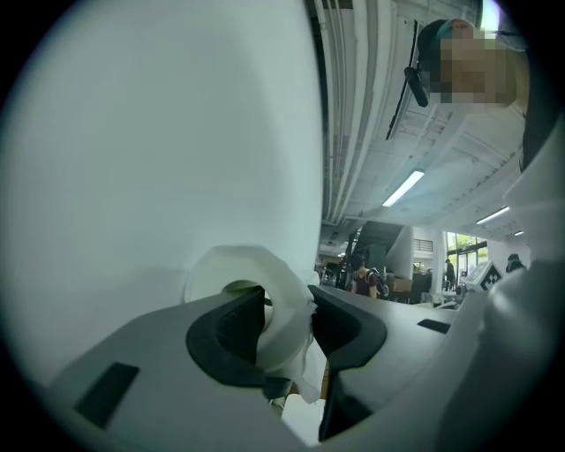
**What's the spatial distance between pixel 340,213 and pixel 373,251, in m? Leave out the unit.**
1.56

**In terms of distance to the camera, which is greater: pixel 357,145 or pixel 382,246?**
pixel 382,246

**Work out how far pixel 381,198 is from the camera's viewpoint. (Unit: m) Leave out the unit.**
2.68

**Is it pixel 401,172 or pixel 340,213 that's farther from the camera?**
pixel 340,213

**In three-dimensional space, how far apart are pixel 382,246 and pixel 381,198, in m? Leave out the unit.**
1.61

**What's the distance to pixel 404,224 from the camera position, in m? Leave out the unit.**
3.35

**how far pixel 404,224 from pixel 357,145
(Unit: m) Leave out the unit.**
3.63

